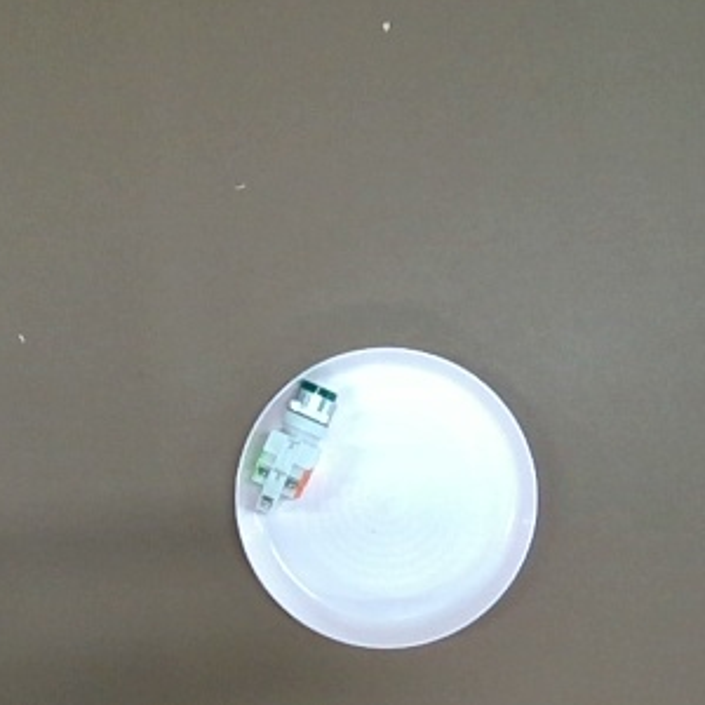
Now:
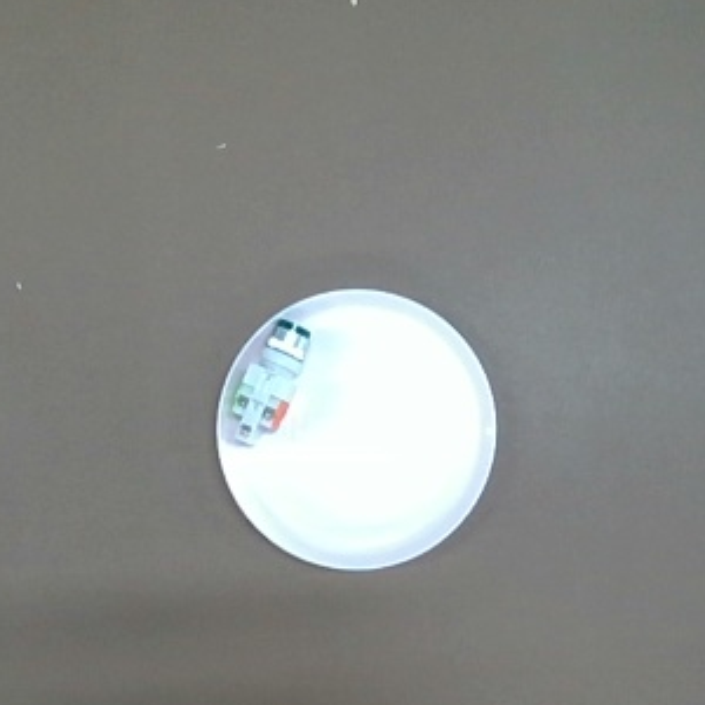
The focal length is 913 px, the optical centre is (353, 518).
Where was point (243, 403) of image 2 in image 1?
[264, 472]
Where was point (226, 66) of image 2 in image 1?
[246, 100]
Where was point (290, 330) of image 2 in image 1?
[314, 392]
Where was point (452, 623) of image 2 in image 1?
[486, 702]
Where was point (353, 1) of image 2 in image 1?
[385, 26]
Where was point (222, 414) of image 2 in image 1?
[241, 481]
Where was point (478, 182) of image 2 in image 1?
[520, 229]
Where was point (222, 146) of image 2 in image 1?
[241, 188]
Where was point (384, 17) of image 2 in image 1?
[419, 46]
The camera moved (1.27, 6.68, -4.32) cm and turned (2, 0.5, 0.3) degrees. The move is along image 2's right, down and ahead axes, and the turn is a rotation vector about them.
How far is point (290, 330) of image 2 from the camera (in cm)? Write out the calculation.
Same point in image 1: (314, 392)
Lens distortion: small
With the camera's turn undone = (314, 392) rotated by (-2, -0.5, -0.3) degrees = (306, 425)
Disparity in y = 425 - 330 = 95 px
Pixels from centre = 425 - 518 = -93 px
Depth = (focal length × move down - pixels from centre × move ahead) / disparity = (913 × 6.68 - (-93) × (-4.32)) / 95 = (6098.84 - 401.76) / 95 = 5697.08 / 95 = 60.0 cm
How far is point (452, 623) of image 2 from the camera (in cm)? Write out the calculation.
Same point in image 1: (486, 702)
Lens distortion: small
With the camera's turn undone = (486, 702) rotated by (-2, -0.5, -0.3) degrees = (480, 734)
Disparity in y = 734 - 623 = 111 px
Pixels from centre = 734 - 518 = 216 px
Depth = (focal length × move down - pixels from centre × move ahead) / disparity = (913 × 6.68 - 216 × (-4.32)) / 111 = (6098.84 - (-933.12)) / 111 = 7031.96 / 111 = 63.4 cm
